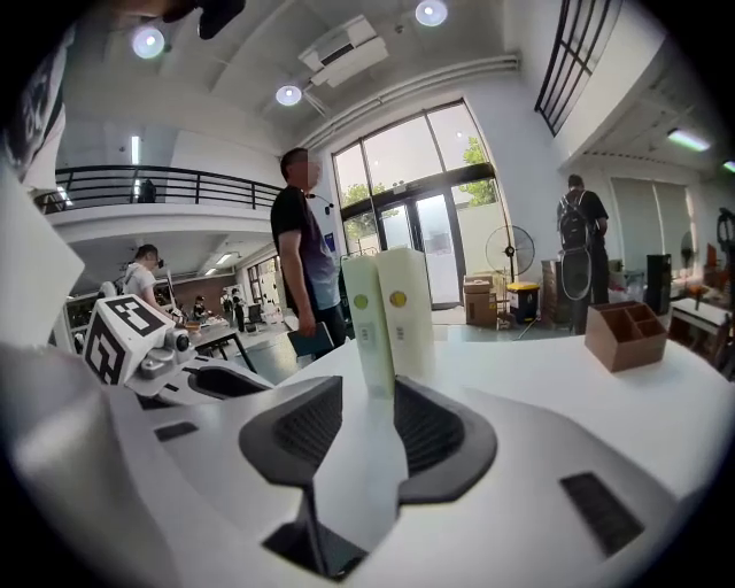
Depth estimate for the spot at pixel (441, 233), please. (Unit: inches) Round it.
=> 126
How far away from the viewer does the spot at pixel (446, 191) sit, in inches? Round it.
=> 116
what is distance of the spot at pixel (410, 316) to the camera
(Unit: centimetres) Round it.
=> 28
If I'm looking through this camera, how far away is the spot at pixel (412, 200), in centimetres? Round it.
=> 333
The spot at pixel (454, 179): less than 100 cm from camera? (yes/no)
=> no
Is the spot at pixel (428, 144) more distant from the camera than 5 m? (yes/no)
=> no
